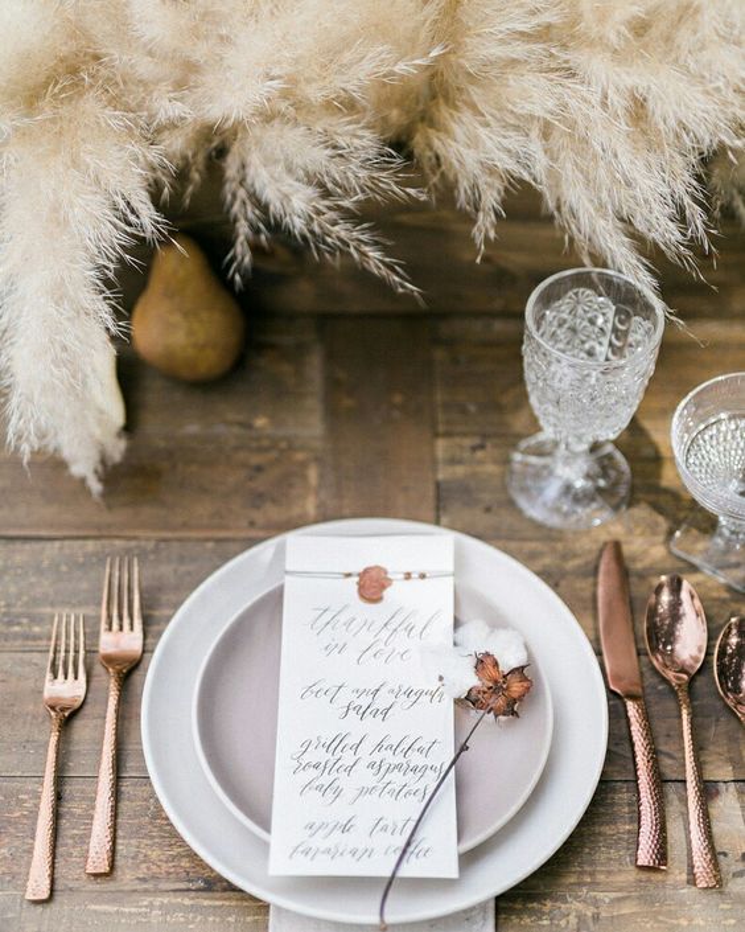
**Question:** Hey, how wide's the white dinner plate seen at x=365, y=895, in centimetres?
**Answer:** About 26.8 centimetres across.

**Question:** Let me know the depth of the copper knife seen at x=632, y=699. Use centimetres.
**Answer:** Approximately 87.7 centimetres.

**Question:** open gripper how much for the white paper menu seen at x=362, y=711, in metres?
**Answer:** About 0.101 metres.

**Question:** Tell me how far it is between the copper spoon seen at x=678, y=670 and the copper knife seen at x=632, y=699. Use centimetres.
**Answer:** My estimate is 3.8 centimetres.

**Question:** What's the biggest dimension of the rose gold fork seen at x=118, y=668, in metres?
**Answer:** Looks like 0.195 metres.

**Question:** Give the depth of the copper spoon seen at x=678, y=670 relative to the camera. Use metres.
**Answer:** It's 0.891 metres away.

